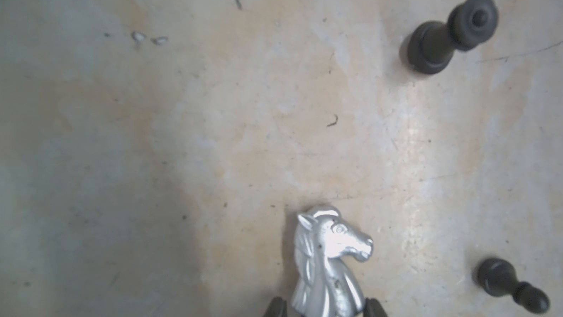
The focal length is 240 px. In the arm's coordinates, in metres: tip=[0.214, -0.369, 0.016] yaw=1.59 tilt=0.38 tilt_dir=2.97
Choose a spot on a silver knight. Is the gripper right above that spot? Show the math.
Silver knight: at (330, 258)
Going straight down, the gripper lands at: (316, 300)
Offset right in the picture ≈ 0.004 m
Offset up in the picture ≈ 0.022 m
Picture right, in the arm's axes = (cos(yaw), sin(yaw)) = (cos(1.59), sin(1.59)) = (-0.019, 1.000)
Picture up, in the arm's axes = (-sin(yaw), cos(yaw)) = (-1.000, -0.019)
Move = offset right × picture right + offset up × picture up = 0.004 × (-0.019, 1.000) + 0.022 × (-1.000, -0.019) = (-0.022, 0.004) m
New position = tip + move = (0.214, -0.369) + (-0.022, 0.004) = (0.192, -0.365) m
Length of the move = √((-0.022)² + 0.004²) = 0.022 m
Lined up (within 0.02 m)? 0.022 ≥ 0.02, so no
